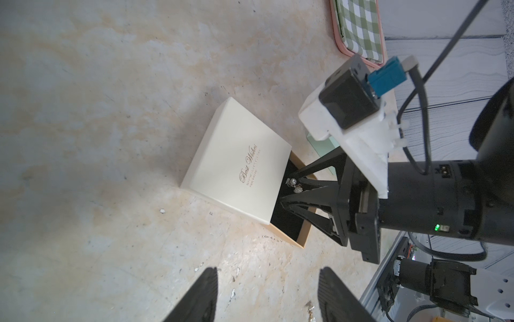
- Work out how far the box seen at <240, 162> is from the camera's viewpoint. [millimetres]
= 173
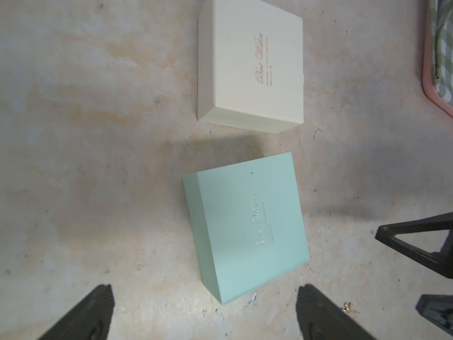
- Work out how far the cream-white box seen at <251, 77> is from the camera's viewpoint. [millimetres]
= 164
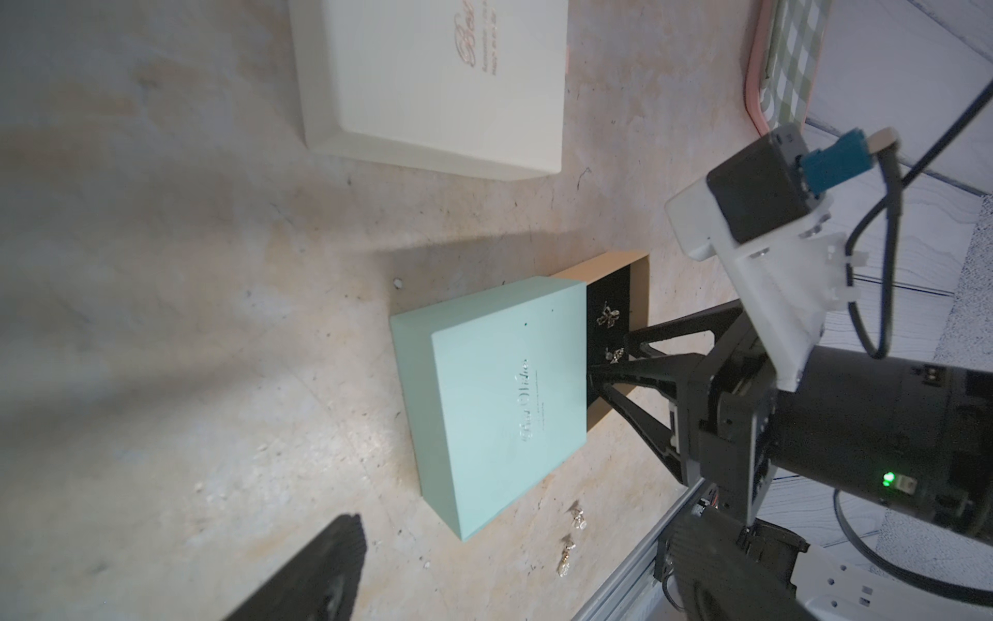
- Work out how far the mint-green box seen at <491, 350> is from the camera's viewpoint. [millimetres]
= 142
